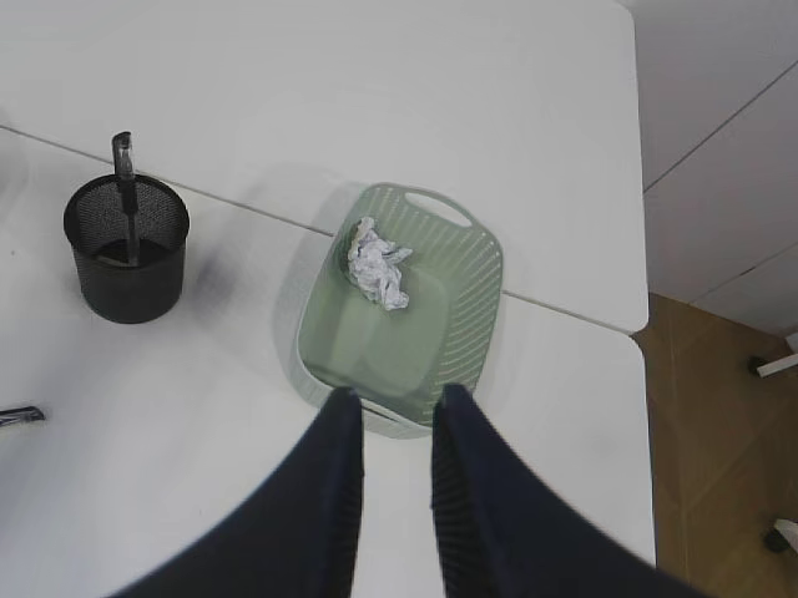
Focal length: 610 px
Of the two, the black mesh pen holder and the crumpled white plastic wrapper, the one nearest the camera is the black mesh pen holder.
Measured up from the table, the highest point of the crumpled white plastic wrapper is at 5.5 centimeters.
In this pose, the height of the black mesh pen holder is 9.8 centimeters.
